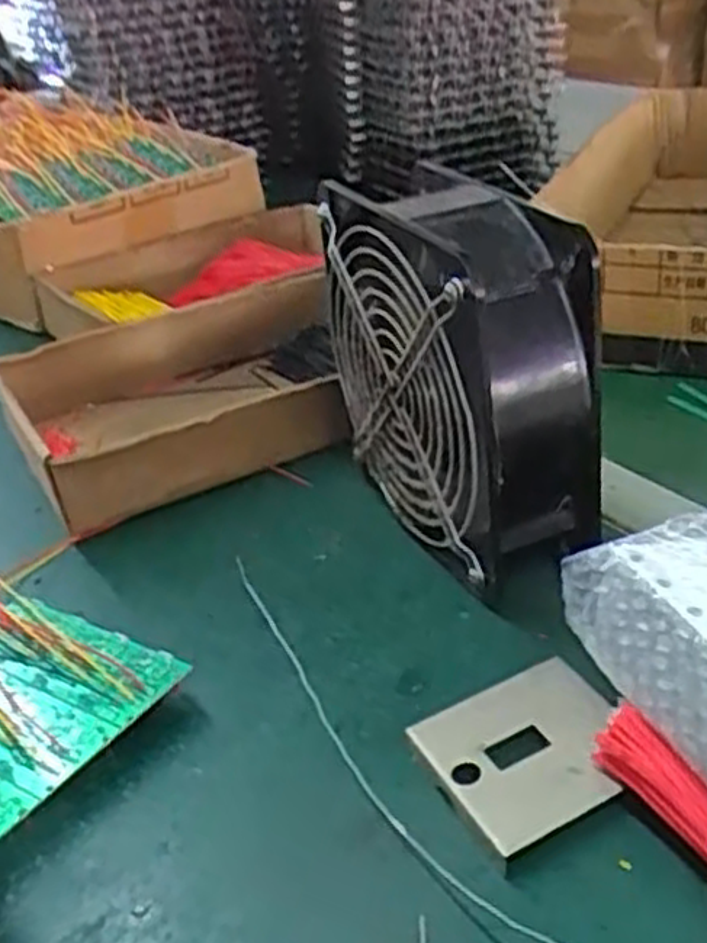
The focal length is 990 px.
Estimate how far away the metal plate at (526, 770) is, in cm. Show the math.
Opposite edges: (446, 798), (609, 704)
Actual span ≈ 6.3 cm
Apparent span = √((609 - 446)² + (798 - 704)²) = 188 px
Depth = focal length × actual span / apparent span = 990 × 6.3 / 188 = 33.2 cm
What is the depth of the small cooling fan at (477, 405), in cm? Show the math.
Opposite edges: (451, 170), (483, 594)
Actual span ≈ 18.2 cm
Apparent span = √((483 - 451)² + (594 - 170)²) = 425 px
Depth = focal length × actual span / apparent span = 990 × 18.2 / 425 = 42.4 cm
